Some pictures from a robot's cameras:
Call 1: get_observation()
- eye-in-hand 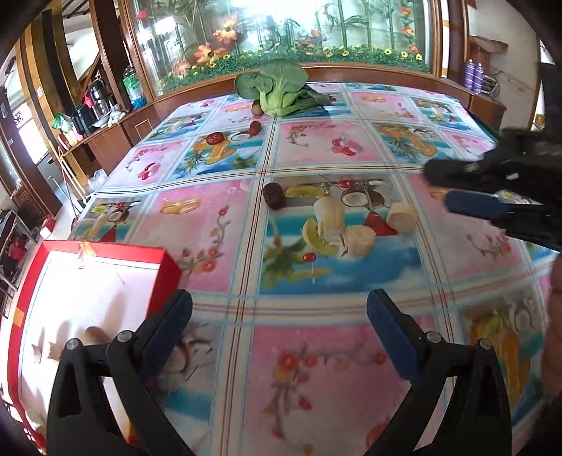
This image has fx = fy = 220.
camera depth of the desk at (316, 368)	106mm
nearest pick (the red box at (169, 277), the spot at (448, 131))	the red box at (169, 277)
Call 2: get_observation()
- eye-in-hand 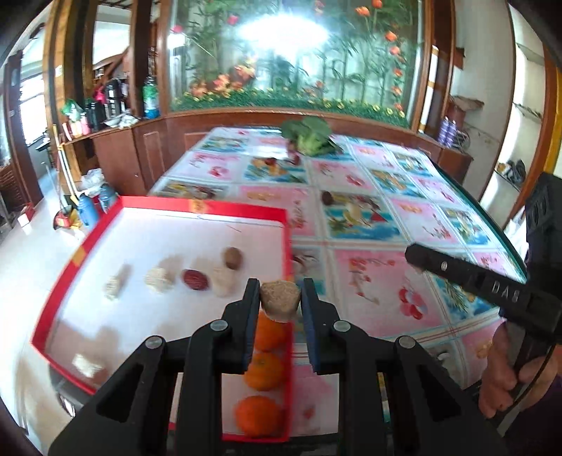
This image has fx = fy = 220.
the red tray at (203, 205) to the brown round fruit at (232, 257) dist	102mm
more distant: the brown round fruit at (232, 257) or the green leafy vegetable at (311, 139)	the green leafy vegetable
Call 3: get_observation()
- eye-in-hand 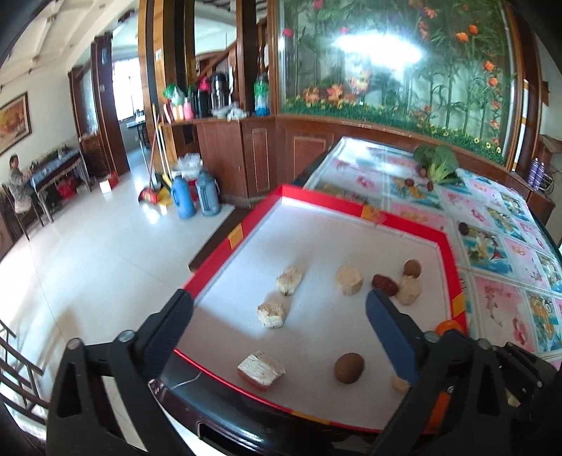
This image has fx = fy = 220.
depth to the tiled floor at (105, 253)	1321mm
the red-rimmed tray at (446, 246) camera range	229mm
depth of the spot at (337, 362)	134mm
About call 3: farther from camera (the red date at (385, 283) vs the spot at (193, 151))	the spot at (193, 151)
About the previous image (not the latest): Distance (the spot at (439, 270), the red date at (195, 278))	214mm
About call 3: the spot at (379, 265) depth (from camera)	230mm
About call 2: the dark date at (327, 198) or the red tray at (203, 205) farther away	the dark date
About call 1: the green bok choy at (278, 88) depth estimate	297mm
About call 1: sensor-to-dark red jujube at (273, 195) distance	186mm
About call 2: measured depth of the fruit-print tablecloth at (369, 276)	241mm
